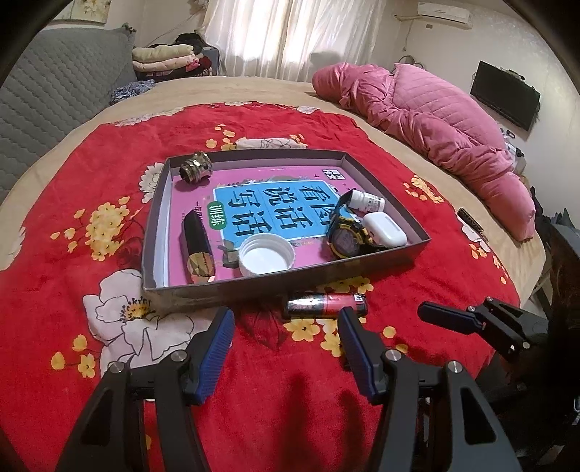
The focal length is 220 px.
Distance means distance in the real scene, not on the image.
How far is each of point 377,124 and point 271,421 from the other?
36.90 inches

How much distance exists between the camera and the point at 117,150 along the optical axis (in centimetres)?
31.9

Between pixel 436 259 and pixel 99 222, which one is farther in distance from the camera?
pixel 436 259

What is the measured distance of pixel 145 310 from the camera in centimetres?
15.8

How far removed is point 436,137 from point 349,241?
2.327 ft

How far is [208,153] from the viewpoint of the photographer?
287 mm

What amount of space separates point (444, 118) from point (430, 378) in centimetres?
102.8

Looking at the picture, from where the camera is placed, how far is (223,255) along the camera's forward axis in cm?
20.7

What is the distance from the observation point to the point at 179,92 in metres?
0.74

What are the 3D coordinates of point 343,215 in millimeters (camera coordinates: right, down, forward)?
(73, -50, 279)

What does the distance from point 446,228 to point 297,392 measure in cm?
37.2

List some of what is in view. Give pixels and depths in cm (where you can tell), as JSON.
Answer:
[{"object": "pink quilted coat", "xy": [435, 123], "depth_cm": 57.0}, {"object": "metal fitting", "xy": [194, 169], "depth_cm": 25.3}, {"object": "watch", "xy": [346, 236], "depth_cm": 20.8}, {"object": "grey padded headboard", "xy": [54, 94]}, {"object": "white earbud case", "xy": [385, 229], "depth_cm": 24.0}, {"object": "small white bottle", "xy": [368, 200], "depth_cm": 27.2}]

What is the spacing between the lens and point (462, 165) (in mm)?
540

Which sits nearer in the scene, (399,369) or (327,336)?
(399,369)

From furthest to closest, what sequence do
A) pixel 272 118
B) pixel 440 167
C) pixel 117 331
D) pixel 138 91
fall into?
pixel 138 91, pixel 440 167, pixel 272 118, pixel 117 331

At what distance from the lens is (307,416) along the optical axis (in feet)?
0.42

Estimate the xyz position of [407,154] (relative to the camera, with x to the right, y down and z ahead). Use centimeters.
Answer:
(39.3, -32.4, 59.6)

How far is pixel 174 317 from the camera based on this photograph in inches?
6.40
